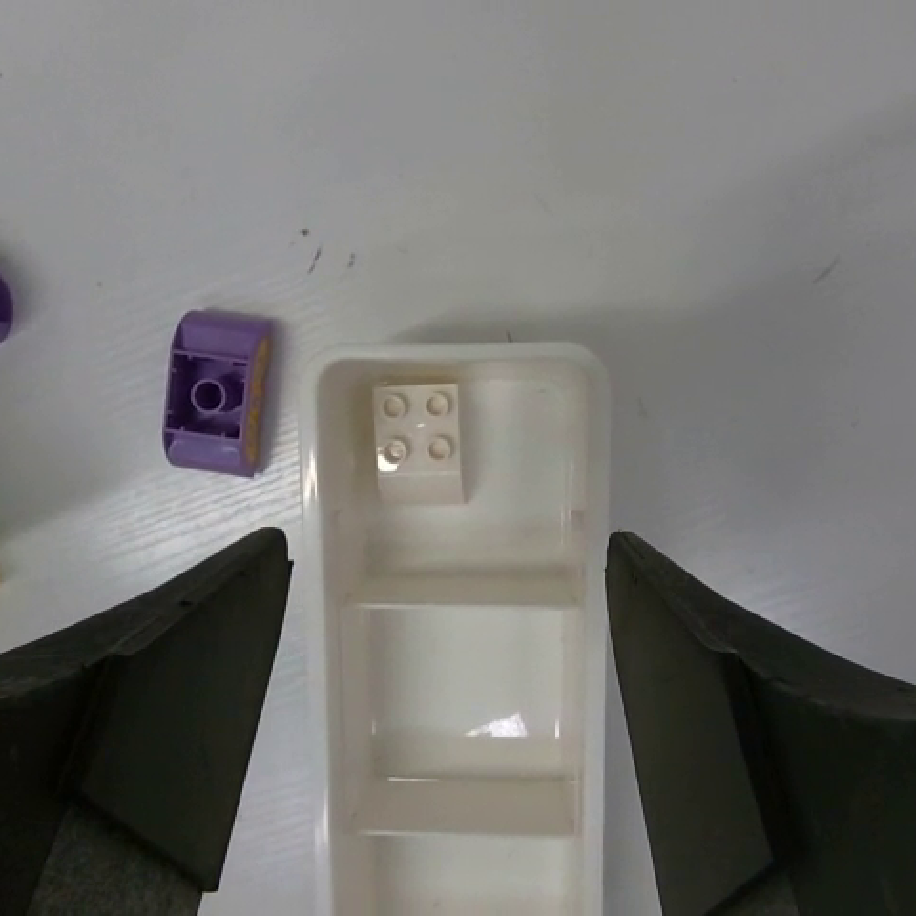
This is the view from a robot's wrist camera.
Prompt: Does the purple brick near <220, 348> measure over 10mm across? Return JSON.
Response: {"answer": true}

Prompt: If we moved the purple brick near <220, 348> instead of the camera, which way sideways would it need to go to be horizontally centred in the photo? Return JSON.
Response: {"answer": "right"}

